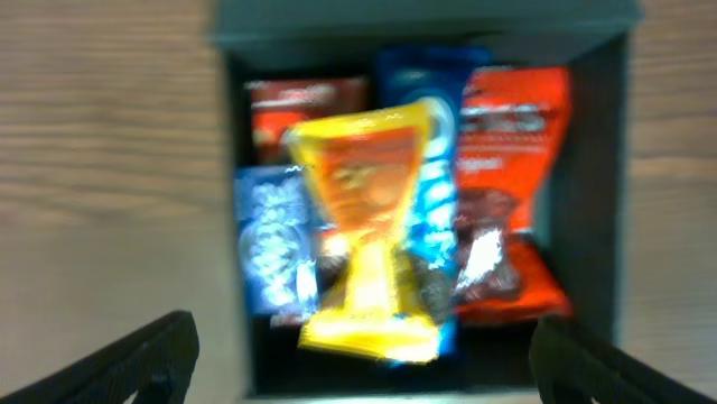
In the gripper's frame, the yellow packet @ x=360, y=150's up/down displacement from the approach line is 21mm up.
In the gripper's frame, the container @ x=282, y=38's up/down displacement from the approach line is 66mm up.
Counting only the direction the gripper points, the yellow packet @ x=360, y=150 is ahead of the jaw tips by 88mm.
From the hand's current position, the container is to the left.
The arm's lateral step to align the jaws with the blue cookie packet @ x=272, y=208 is 42mm to the left.
For the fingertips to be even with the blue cookie packet @ x=272, y=208, the arm must advance 87mm.
